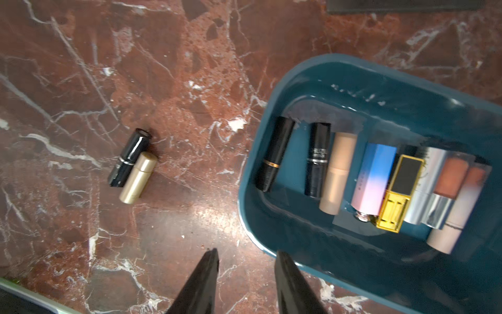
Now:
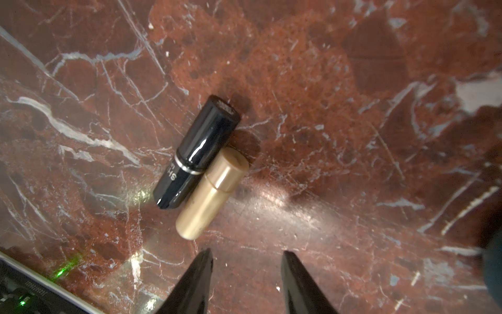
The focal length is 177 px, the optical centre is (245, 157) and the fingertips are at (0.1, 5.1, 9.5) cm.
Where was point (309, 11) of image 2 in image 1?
[175, 97]
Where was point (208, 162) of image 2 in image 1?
[136, 158]
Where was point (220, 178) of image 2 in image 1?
[142, 165]
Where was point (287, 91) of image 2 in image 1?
[171, 126]
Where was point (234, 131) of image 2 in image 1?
[150, 144]
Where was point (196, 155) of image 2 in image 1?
[130, 155]
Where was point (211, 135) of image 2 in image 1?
[136, 145]
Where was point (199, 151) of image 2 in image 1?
[132, 154]
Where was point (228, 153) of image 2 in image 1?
[145, 153]
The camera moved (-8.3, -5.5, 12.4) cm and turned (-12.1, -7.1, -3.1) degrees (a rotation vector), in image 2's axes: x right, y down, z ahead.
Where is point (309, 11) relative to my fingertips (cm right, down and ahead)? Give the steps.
In image 1: (175, 97)
Lens distortion: small
With the camera's turn undone = (175, 97) rotated by (12.1, 7.1, 3.1) degrees = (198, 52)
Disparity in x = 198 - 309 = -111 px
Pixels from centre = 198 - 245 = -47 px
Depth = (focal length * move right - pixels from centre * move ahead) / disparity = (177 * (-8.3) - (-47) * 12.4) / (-111) = (-1469.1 - (-582.8)) / (-111) = -886.3 / (-111) = 8.0 cm
Right of the camera ~ 2.9 cm
Down from the camera ~ -6.2 cm
From the fingertips = (right, down, depth) - fingertips = (2.9, -6.2, 8.0) - (0.1, 5.1, 9.5) = (2.8, -11.3, -1.5) cm
Between the fingers? no
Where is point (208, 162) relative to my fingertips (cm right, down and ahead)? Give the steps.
In image 1: (136, 158)
Lens distortion: small
With the camera's turn undone = (136, 158) rotated by (12.1, 7.1, 3.1) degrees = (163, 116)
Disparity in y = 116 - 162 = -46 px
Pixels from centre = 116 - 157 = -41 px
Depth = (focal length * move down - pixels from centre * move ahead) / disparity = (177 * (-5.5) - (-41) * 12.4) / (-46) = (-973.5 - (-508.4)) / (-46) = -465.1 / (-46) = 10.1 cm
Right of the camera = (x - centre x) * depth / focal length = (208 - 245) * 10.1 / 177 = -2.1 cm
Down from the camera = (y - centre y) * depth / focal length = (162 - 157) * 10.1 / 177 = 0.3 cm
From the fingertips = (right, down, depth) - fingertips = (-2.1, 0.3, 10.1) - (0.1, 5.1, 9.5) = (-2.2, -4.8, 0.6) cm
Between the fingers? no
